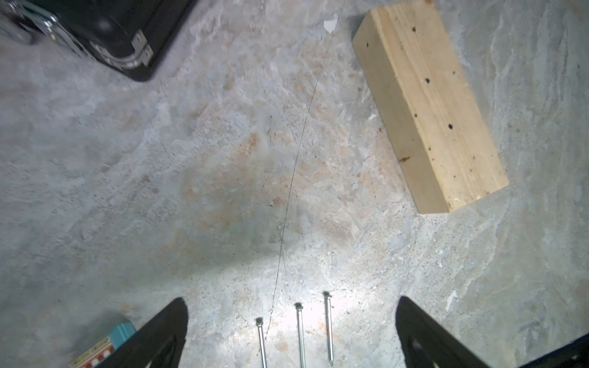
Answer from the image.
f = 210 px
<question>Is the wooden block at 422,92 less than 10 cm from the gripper's fingertips?
A: No B: Yes</question>
<answer>A</answer>
